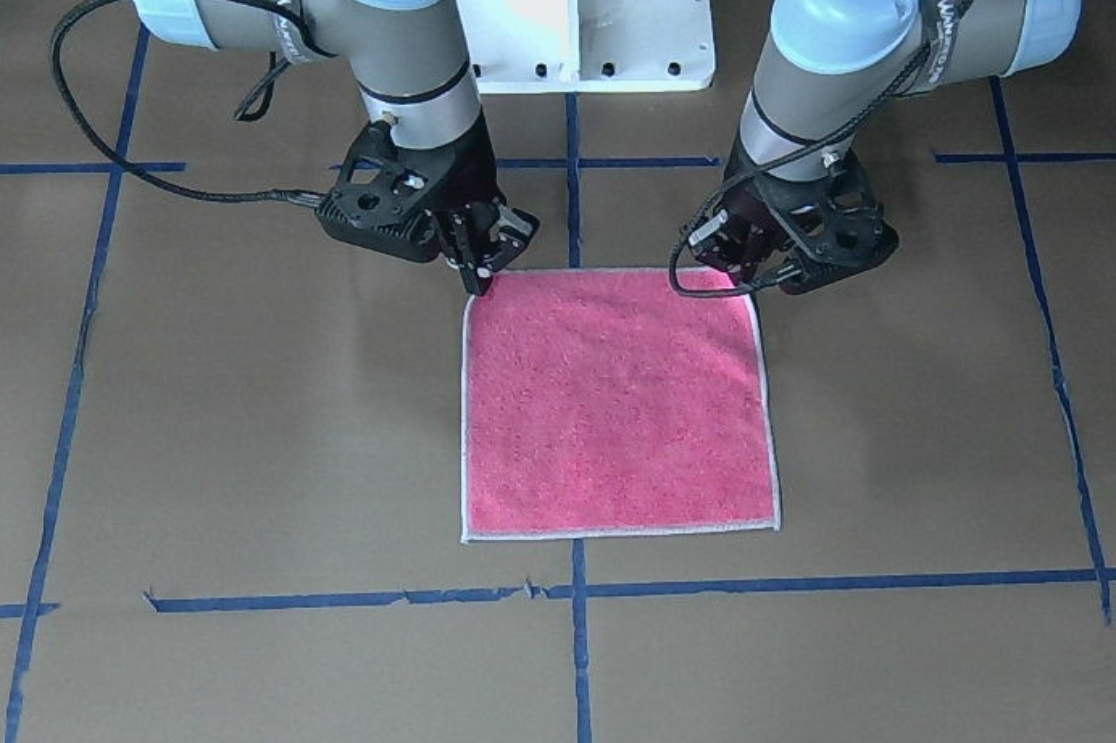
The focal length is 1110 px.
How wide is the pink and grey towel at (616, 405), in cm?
24.8
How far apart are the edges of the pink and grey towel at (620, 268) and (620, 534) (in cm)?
23.6
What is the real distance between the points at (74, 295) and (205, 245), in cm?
11.1
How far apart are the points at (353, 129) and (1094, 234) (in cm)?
67.0
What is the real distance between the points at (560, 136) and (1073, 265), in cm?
46.9
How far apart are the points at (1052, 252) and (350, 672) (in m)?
0.683
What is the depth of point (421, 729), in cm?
78.8
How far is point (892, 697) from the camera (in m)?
0.811
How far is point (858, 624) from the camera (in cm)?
83.5
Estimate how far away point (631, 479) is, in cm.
87.5
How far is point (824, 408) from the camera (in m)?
0.909
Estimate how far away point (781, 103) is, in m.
0.688
